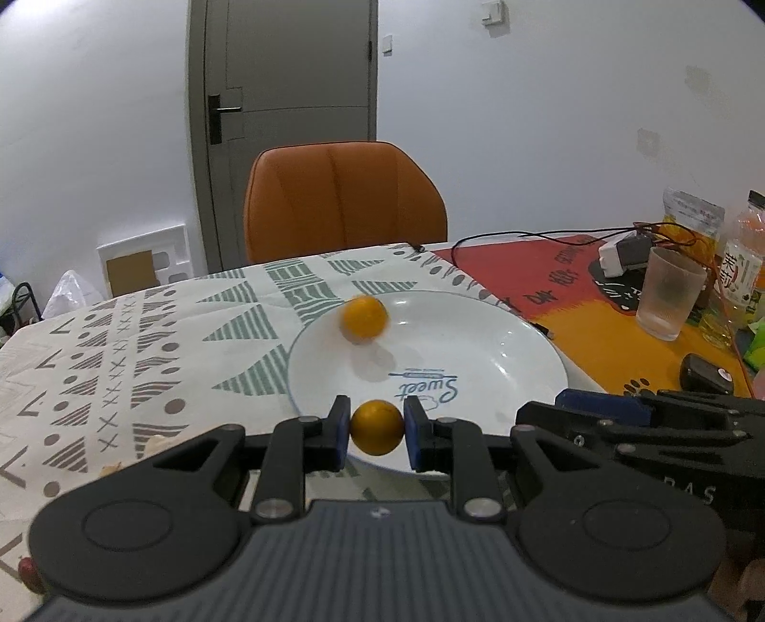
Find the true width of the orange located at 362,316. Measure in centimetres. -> 4.1 centimetres
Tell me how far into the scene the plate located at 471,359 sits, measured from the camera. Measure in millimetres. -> 302 millimetres
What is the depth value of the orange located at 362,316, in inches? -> 11.8 inches
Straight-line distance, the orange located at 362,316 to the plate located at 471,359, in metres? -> 0.102 metres
